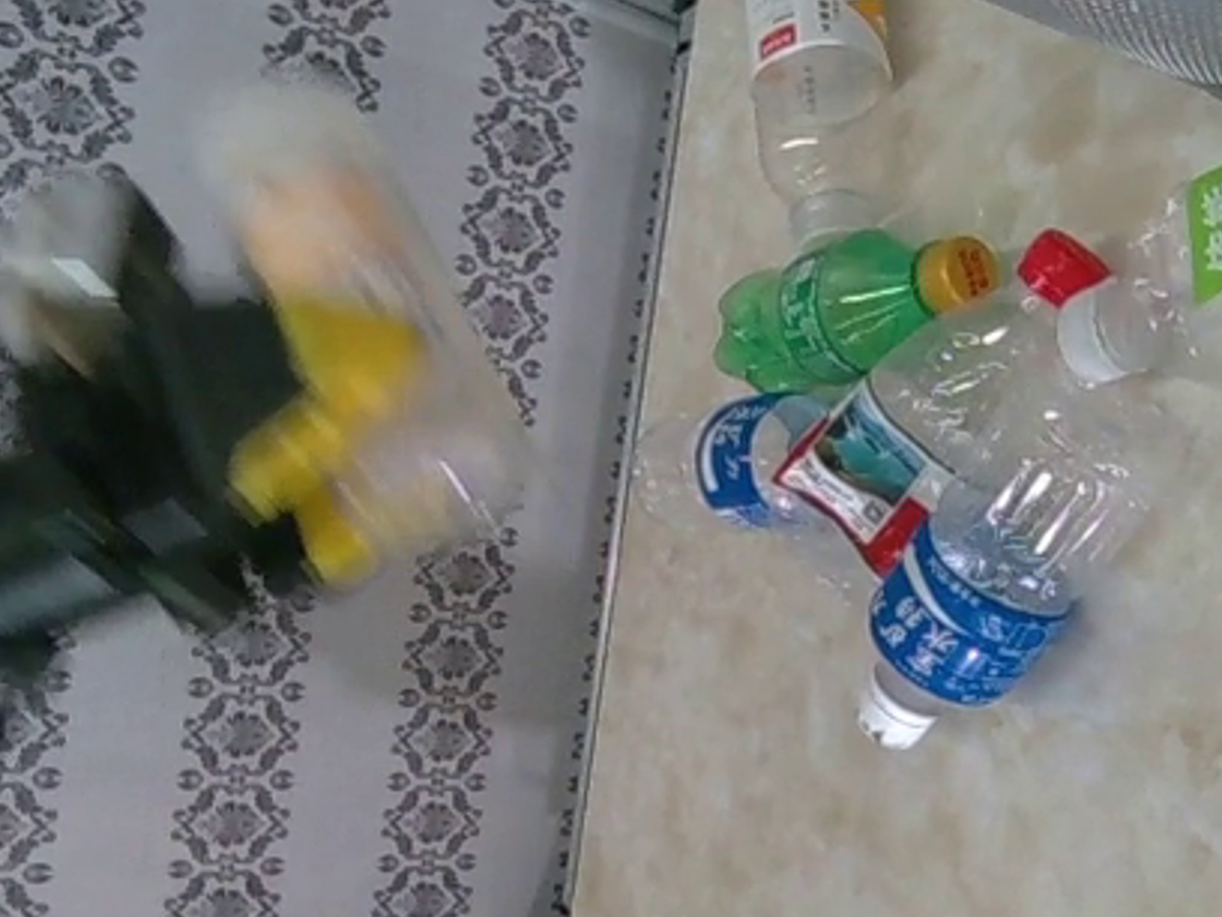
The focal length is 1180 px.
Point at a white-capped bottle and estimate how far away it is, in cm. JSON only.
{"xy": [819, 10], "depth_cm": 53.1}
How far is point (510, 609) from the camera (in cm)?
84.7
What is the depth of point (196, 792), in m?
0.751
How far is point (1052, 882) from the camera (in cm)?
44.4
